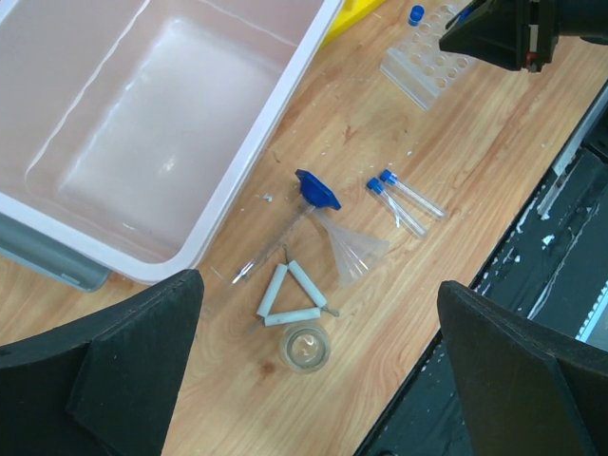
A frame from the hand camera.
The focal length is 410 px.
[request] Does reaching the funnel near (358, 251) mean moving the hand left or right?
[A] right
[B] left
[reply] [A] right
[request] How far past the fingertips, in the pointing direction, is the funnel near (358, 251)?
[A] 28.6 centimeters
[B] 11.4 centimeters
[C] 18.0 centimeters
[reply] [C] 18.0 centimeters
